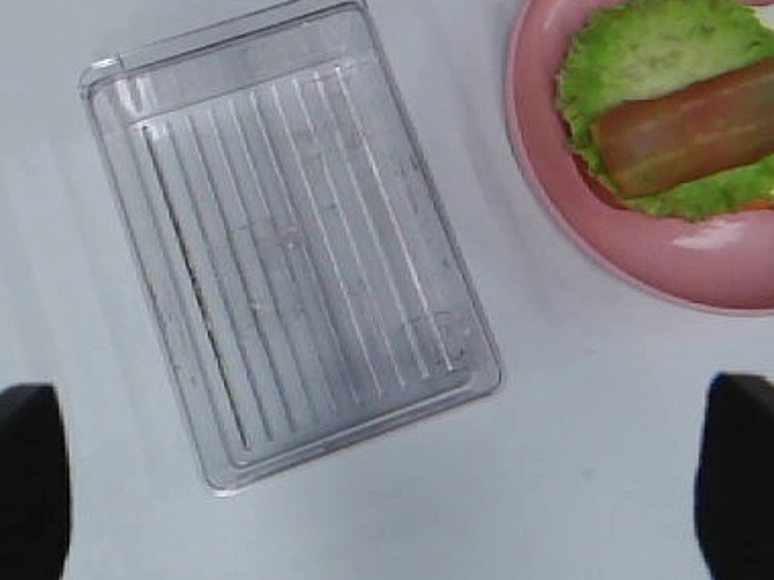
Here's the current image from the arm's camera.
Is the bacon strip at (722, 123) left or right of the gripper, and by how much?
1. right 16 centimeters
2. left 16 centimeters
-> 1.
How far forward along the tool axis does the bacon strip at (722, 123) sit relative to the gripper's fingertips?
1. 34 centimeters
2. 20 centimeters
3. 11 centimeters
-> 1.
